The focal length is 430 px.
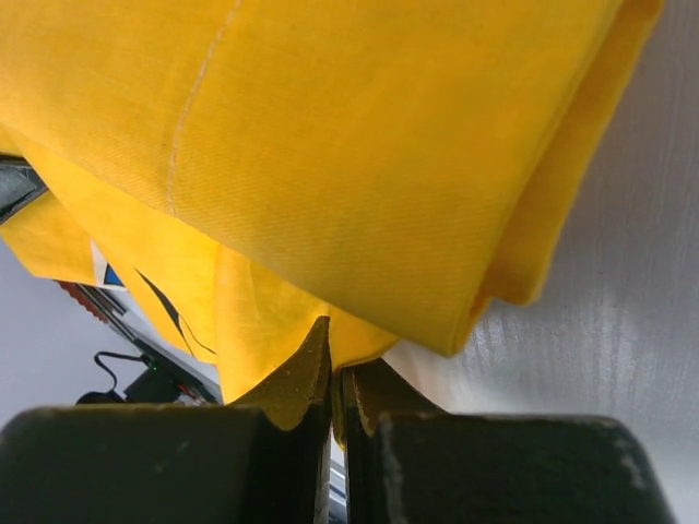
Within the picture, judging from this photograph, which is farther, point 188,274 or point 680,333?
point 188,274

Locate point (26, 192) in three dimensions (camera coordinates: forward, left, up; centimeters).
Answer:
(24.3, 18.5, 4.2)

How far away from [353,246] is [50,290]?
2.861ft

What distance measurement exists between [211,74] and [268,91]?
0.049 feet

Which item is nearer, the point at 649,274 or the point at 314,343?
the point at 649,274

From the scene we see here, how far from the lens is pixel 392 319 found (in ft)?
0.274

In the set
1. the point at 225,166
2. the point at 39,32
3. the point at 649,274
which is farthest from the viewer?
the point at 39,32

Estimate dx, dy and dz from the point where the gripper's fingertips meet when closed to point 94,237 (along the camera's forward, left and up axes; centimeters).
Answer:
(7.9, 13.3, 3.5)

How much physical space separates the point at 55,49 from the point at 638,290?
0.479 feet

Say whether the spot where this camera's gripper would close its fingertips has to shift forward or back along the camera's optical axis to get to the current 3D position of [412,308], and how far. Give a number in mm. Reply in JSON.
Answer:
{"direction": "back", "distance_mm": 69}

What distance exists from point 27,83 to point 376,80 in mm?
108

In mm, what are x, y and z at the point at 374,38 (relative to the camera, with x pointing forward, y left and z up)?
(72, -4, 38)

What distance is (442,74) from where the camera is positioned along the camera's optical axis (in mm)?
68

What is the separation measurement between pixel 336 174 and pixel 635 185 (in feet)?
0.155

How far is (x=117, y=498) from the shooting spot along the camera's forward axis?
3.0 centimetres

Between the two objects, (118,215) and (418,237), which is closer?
(418,237)

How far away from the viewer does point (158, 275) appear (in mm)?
206

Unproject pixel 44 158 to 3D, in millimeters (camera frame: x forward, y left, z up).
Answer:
(215, 155, 54)

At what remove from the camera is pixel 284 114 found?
3.20 inches

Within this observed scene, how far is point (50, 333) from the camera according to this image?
77.8cm

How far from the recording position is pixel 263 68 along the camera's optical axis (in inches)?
3.20

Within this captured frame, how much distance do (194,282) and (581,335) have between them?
0.520ft

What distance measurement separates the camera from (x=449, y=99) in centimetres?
6.9

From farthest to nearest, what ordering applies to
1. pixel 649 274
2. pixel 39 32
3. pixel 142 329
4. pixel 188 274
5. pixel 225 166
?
pixel 142 329, pixel 188 274, pixel 39 32, pixel 225 166, pixel 649 274

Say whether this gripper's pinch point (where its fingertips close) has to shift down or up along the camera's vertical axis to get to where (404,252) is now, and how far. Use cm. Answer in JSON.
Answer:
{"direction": "up", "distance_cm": 2.2}

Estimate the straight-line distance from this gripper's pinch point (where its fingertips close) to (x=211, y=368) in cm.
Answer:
31.8

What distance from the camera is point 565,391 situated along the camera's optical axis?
0.104 metres
